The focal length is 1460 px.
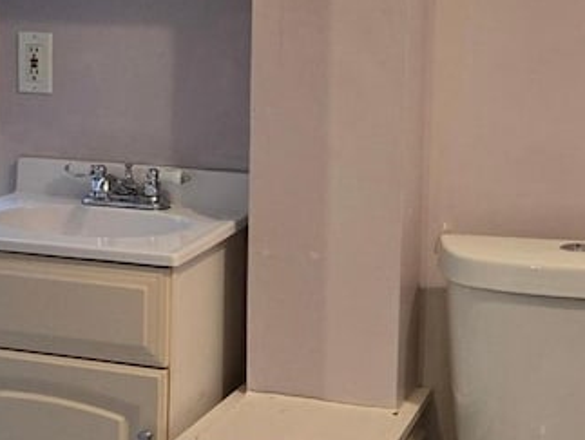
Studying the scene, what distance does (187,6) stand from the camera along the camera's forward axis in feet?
8.80

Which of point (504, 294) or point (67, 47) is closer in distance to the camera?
point (504, 294)

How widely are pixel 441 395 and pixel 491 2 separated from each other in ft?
2.32

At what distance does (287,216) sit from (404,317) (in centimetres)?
27

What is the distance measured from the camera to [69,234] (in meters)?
2.65

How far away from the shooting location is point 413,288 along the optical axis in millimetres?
2553

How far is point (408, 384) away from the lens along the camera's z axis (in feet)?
8.44

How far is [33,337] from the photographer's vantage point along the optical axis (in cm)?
236

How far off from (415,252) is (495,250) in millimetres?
186

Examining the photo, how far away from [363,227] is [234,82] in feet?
1.46

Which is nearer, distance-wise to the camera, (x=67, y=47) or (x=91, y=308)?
(x=91, y=308)

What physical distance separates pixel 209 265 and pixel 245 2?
1.68ft

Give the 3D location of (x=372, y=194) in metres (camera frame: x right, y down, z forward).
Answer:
(0.13, -0.04, 2.38)

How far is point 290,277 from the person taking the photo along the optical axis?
8.01 feet

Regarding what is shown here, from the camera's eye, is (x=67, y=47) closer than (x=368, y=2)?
No

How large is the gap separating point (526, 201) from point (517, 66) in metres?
0.24

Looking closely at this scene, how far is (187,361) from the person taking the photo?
94.2 inches

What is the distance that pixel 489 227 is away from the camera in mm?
2595

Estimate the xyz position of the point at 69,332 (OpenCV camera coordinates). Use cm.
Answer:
(-36, 18, 234)

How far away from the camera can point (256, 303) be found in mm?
2469

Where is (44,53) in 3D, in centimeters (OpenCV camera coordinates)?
(-48, -32, 277)
